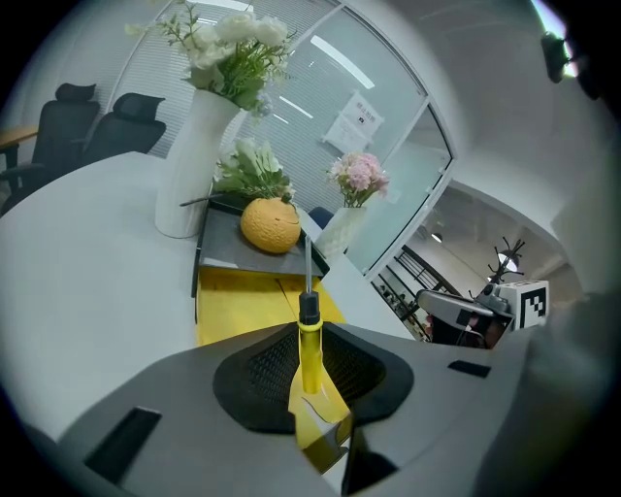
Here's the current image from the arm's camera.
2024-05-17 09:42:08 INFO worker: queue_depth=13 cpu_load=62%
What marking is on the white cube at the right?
It has a black and white square marker, like a fiducial tag.
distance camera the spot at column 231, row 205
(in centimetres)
24.9 cm
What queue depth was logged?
The logged queue depth was 13.
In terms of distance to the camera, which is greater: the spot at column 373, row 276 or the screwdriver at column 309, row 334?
the spot at column 373, row 276
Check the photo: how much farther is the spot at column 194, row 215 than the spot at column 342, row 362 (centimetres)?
13.4 cm
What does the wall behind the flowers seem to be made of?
Glass panels
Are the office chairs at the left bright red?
No, the office chairs at the left are black.
